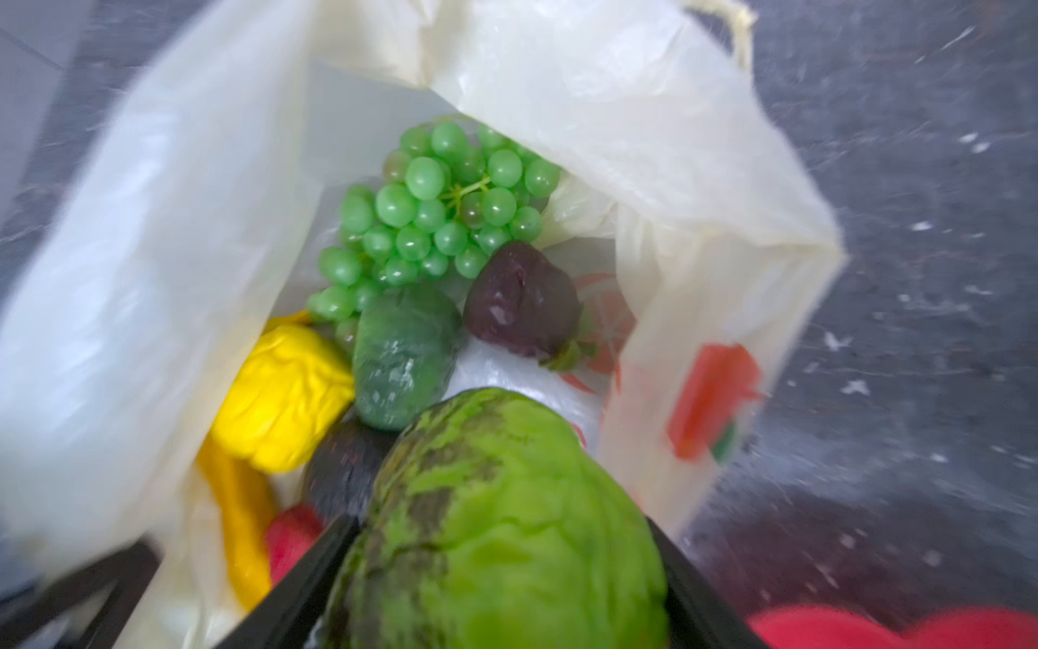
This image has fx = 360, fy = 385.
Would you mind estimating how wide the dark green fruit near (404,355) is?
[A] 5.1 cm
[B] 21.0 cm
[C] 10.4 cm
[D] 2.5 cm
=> A
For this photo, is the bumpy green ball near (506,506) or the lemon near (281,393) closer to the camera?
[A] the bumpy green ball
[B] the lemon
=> A
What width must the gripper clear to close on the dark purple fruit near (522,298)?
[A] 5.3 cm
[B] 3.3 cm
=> A
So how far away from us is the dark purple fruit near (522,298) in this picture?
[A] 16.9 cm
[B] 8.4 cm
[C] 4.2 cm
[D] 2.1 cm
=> A
